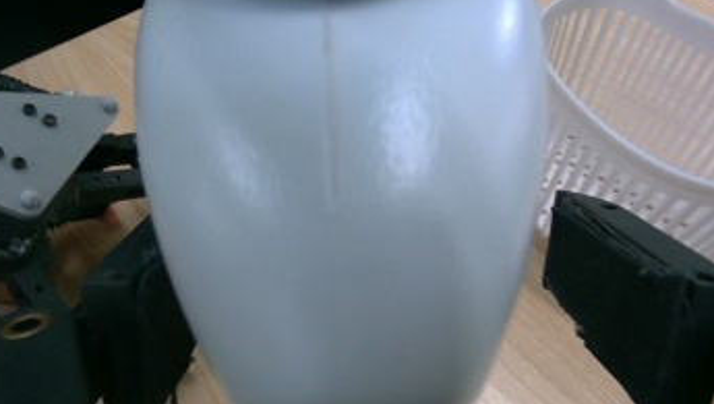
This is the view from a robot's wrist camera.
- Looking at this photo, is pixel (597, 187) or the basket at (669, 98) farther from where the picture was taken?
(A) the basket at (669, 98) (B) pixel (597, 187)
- (A)
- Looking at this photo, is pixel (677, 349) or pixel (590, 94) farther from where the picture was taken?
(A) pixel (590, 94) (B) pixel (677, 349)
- (A)
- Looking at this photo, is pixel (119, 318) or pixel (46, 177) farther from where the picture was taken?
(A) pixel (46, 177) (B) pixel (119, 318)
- (A)
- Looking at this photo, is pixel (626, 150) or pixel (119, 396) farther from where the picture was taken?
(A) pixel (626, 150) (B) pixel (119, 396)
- (A)
